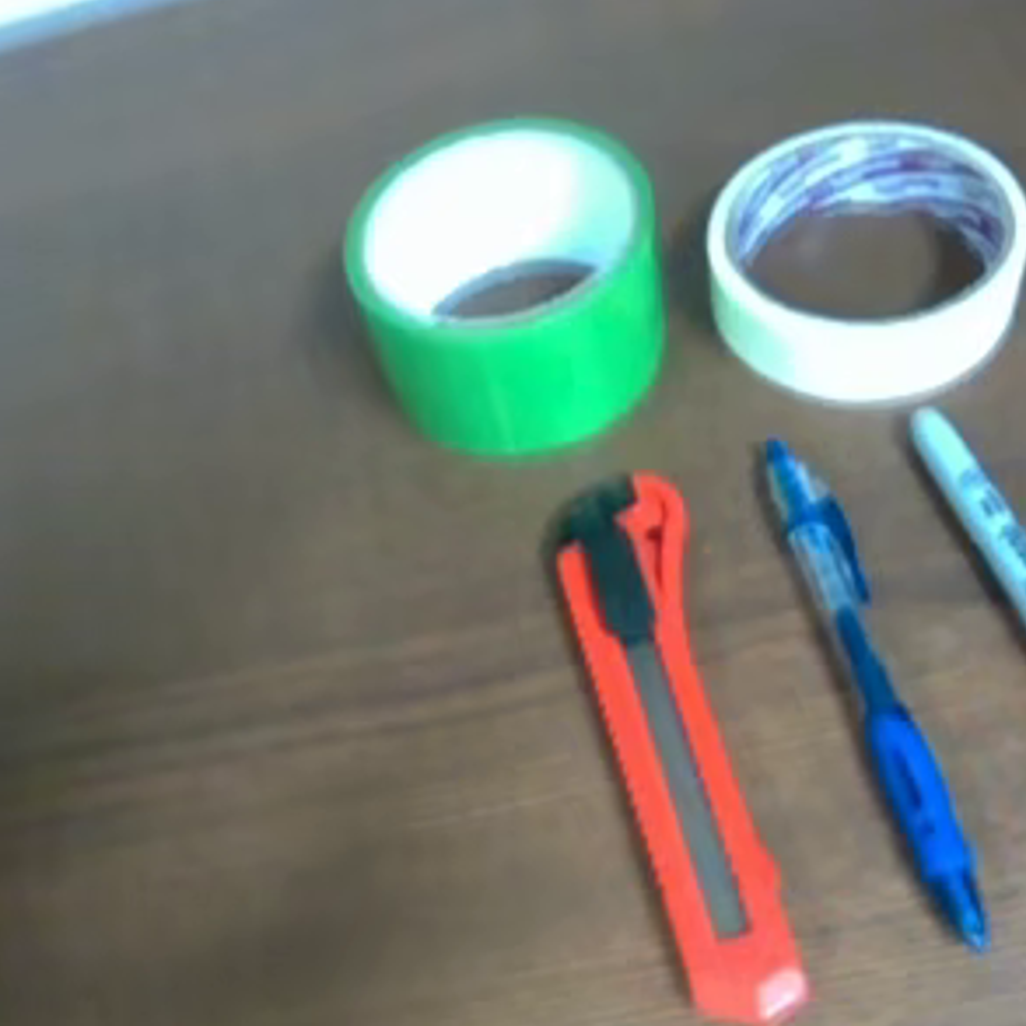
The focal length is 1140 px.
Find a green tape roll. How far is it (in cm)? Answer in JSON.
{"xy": [509, 204], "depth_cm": 35.9}
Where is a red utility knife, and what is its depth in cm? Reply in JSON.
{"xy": [621, 558], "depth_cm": 30.2}
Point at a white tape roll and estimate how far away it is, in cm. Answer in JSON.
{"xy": [877, 166], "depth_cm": 35.6}
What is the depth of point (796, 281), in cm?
35.7
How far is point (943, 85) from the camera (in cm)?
39.2
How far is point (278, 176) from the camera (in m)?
0.438
